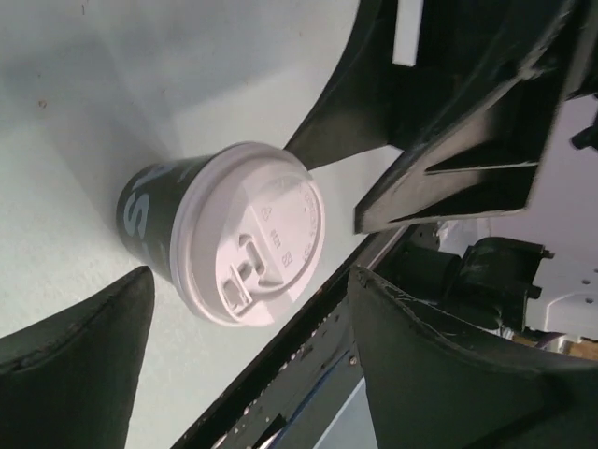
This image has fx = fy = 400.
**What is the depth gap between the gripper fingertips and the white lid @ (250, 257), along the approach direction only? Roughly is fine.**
Something like 2 centimetres.

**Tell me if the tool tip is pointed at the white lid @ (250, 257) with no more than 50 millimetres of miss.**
Yes.

